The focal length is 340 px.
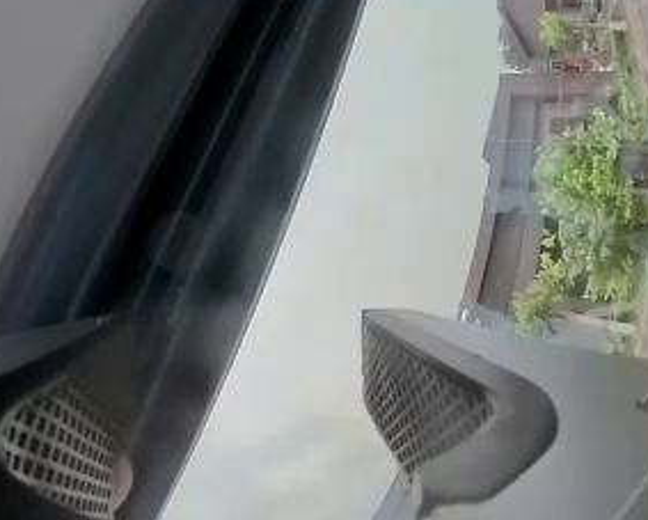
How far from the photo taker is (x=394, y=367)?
0.344 feet

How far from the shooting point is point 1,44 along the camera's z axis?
9.9 cm

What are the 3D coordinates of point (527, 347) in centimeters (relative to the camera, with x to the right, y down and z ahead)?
(4.9, 2.3, 8.4)

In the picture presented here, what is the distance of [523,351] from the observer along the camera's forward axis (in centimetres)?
8.3

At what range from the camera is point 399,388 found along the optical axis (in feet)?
0.339

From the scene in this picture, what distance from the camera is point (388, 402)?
11.1 cm

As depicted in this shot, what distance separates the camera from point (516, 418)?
0.070 metres

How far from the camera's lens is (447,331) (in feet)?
0.325

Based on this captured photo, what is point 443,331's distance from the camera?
0.326ft

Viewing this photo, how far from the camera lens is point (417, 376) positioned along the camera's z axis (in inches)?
3.74
